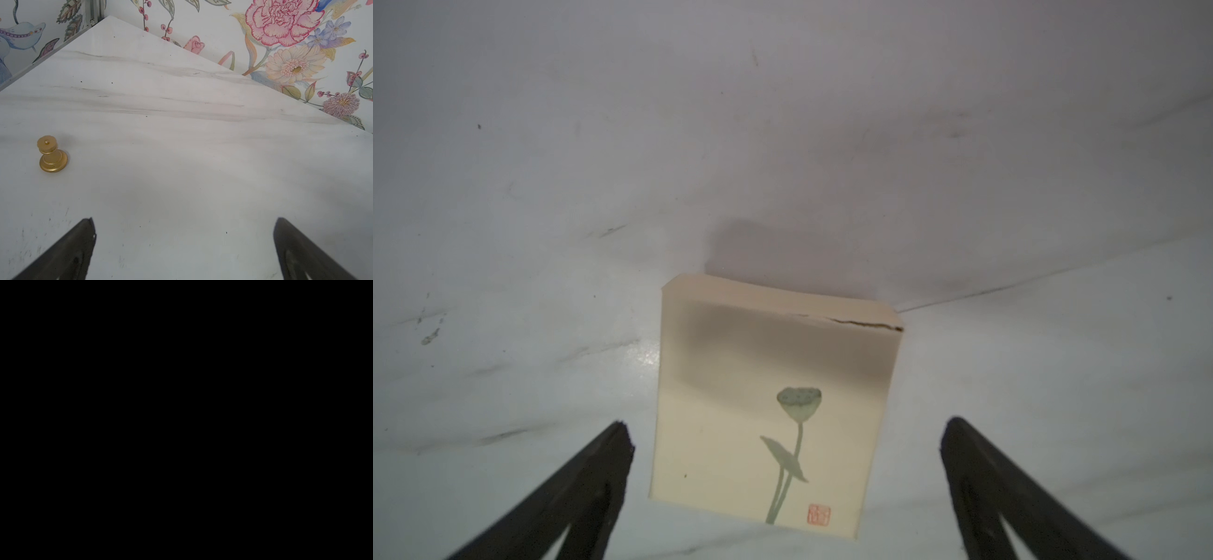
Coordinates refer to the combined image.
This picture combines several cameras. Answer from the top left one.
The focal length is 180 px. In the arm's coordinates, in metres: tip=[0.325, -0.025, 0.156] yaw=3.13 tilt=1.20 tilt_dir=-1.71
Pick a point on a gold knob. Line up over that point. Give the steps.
Gold knob: pixel (52, 154)
Going straight down, the gripper lands at: (143, 263)
Gap right in the picture: about -0.124 m
Gap up in the picture: about 0.093 m
Picture right, in the arm's axes = (cos(yaw), sin(yaw)) = (cos(3.13), sin(3.13)) = (-1.000, 0.012)
Picture up, in the arm's axes = (-sin(yaw), cos(yaw)) = (-0.012, -1.000)
Move = gap right * picture right + gap up * picture up = -0.124 * (-1.000, 0.012) + 0.093 * (-0.012, -1.000) = (0.123, -0.094) m
New position = tip + move = (0.325, -0.025) + (0.123, -0.094) = (0.448, -0.119) m
Distance to move = sqrt(0.123^2 + (-0.094)^2) = 0.155 m
Lined up before the move (within 0.02 m)? 0.155 >= 0.02, so no
